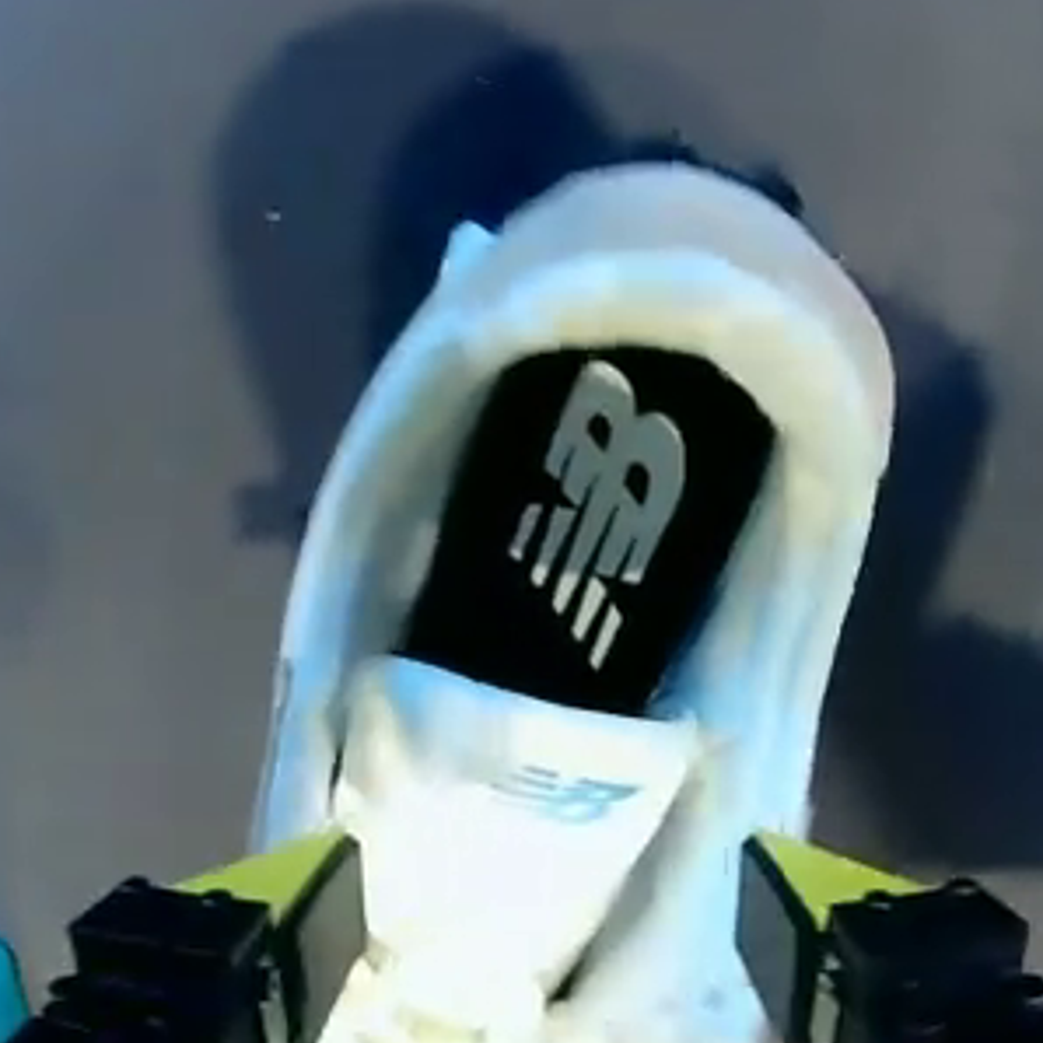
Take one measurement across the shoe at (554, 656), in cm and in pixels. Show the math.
Actual size ≈ 9.1 cm
Edge pixels: (288, 600), (815, 711)
Size in pixels = √((815 - 288)² + (711 - 600)²) = 539 px
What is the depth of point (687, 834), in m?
0.129
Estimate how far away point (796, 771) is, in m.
0.120
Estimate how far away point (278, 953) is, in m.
0.076
